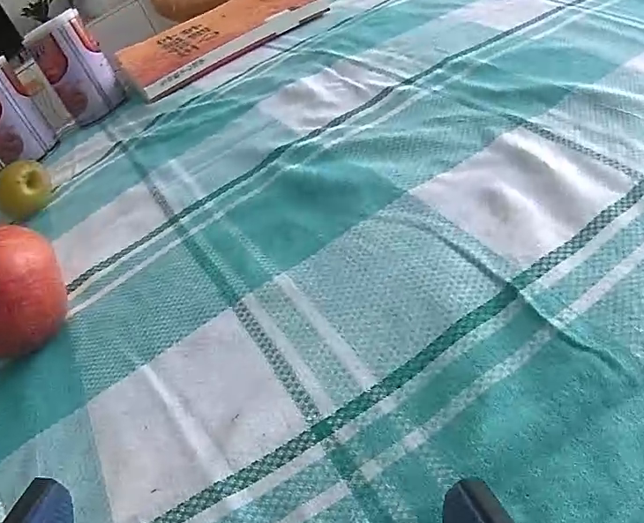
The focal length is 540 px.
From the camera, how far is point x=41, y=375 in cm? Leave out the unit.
23.8

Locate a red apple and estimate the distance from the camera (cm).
x=6, y=290, 22.2 cm

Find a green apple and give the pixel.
x=22, y=189

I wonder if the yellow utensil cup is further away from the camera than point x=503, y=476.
no yellow utensil cup visible

